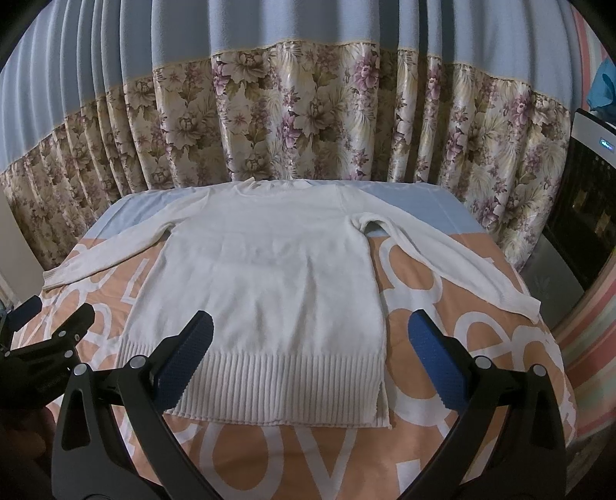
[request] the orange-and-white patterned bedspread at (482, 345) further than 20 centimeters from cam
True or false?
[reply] true
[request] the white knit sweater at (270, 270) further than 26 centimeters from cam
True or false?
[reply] true
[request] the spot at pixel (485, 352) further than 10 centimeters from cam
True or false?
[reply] true
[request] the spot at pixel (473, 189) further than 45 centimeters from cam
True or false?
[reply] true
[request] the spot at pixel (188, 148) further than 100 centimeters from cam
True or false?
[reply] false
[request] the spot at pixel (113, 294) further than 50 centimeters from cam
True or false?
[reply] false
